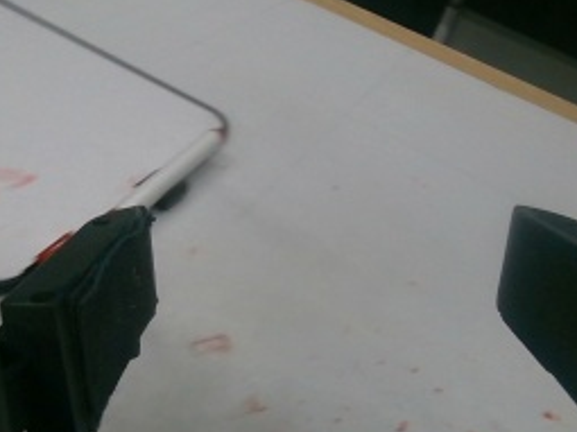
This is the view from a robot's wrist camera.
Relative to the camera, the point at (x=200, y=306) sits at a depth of 19.2 cm.
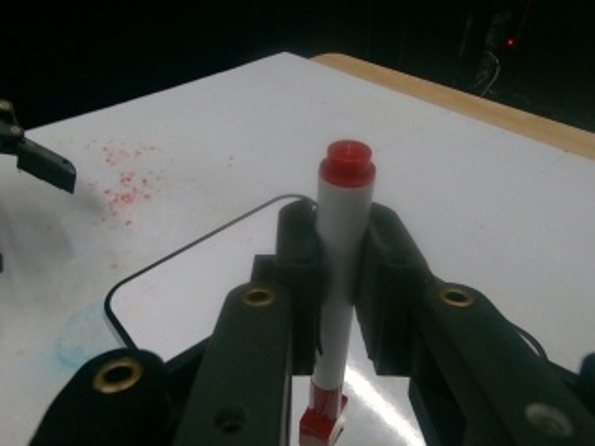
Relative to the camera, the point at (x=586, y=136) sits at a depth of 42.0 cm.
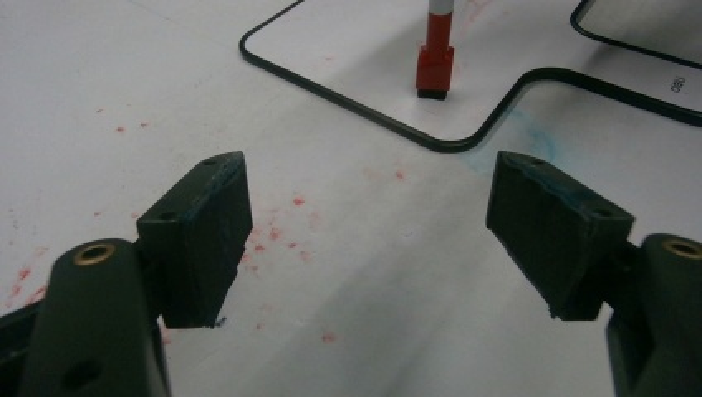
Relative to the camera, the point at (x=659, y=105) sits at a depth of 16.8 cm.
